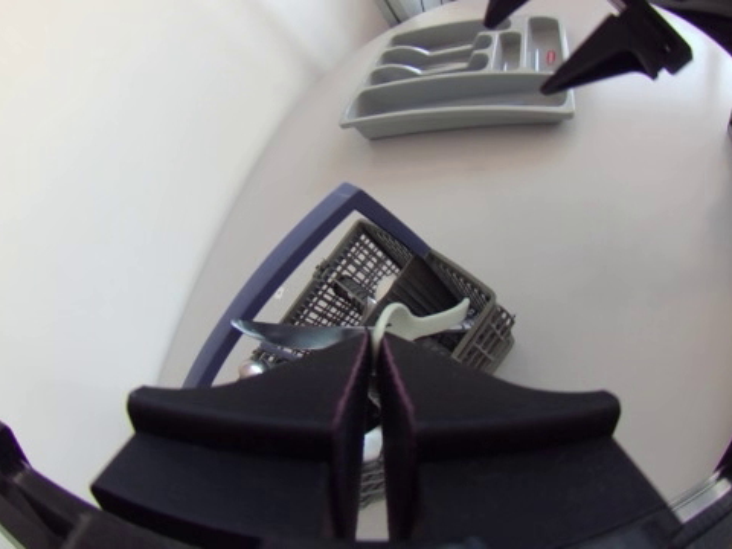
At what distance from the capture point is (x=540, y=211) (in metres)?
0.341

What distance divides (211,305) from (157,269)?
14.4 cm

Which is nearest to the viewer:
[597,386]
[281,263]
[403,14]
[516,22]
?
[281,263]

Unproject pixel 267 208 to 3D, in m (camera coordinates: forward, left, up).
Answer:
(0.625, 0.186, 0.123)

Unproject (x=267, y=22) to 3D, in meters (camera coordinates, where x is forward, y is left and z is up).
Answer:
(0.686, 0.258, 0.639)

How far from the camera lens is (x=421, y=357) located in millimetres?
80

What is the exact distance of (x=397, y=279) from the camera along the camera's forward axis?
0.838 feet

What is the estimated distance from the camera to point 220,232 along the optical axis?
693mm

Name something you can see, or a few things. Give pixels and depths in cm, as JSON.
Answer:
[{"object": "small red label", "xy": [551, 55], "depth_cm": 41.6}]

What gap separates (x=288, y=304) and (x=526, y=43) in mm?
542

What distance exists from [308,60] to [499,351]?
0.896 meters

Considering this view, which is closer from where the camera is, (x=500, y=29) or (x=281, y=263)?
(x=281, y=263)

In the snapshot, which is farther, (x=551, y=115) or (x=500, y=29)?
(x=500, y=29)

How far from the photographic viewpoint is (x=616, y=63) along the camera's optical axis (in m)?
0.130

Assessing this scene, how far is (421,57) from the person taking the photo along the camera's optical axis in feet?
1.799

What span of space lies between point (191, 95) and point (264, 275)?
634 millimetres

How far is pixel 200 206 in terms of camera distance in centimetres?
65.8

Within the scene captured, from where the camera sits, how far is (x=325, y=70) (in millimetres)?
875
